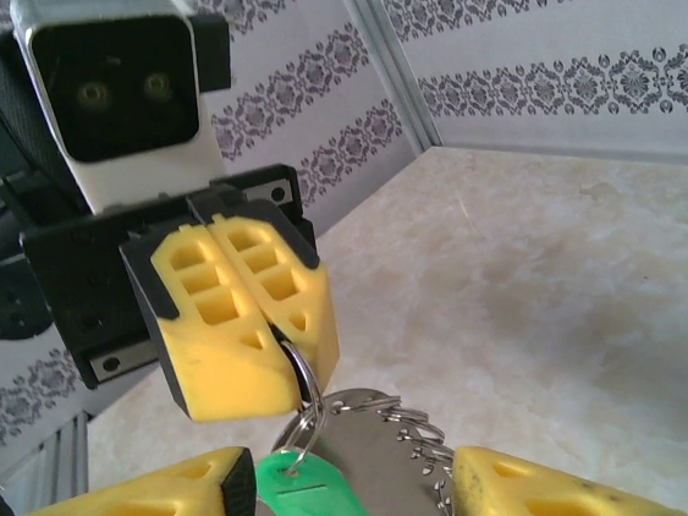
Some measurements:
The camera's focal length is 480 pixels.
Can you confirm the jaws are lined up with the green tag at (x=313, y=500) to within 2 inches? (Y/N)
Y
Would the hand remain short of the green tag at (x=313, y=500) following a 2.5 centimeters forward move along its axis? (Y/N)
N
